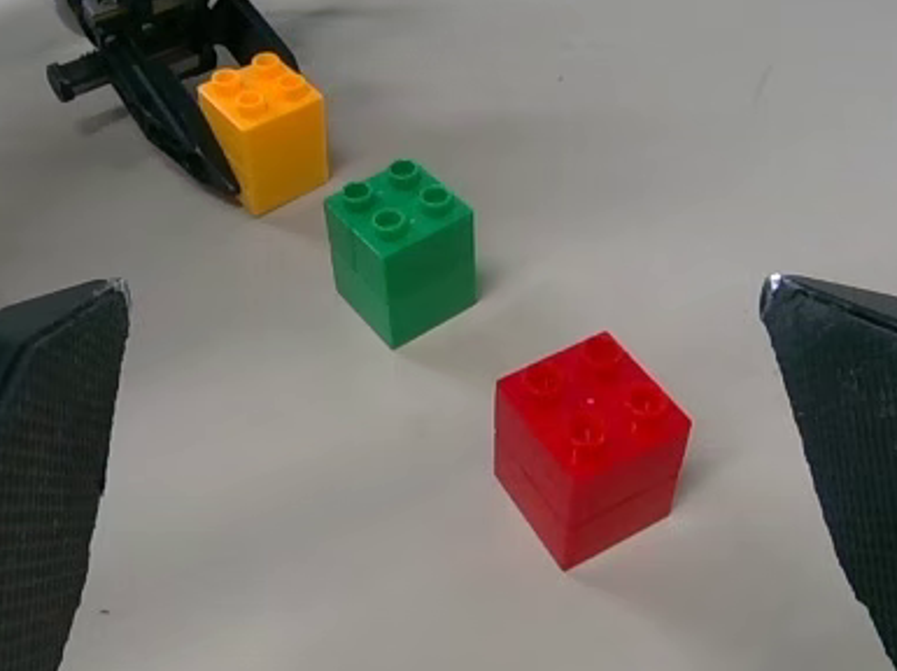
Scrolling through this picture from its upper end, which of the red cube at x=590, y=436 or the yellow cube at x=264, y=110 do you come across first?
the yellow cube

Approaching the red cube at x=590, y=436 to sweep it apart from the yellow cube at x=264, y=110: come at it from the right or left, in camera terms?
left

If this photo were printed on thin paper and held up to a light, would the yellow cube at x=264, y=110 look to the left or right of the red cube at x=590, y=436 when seen from the front?
left

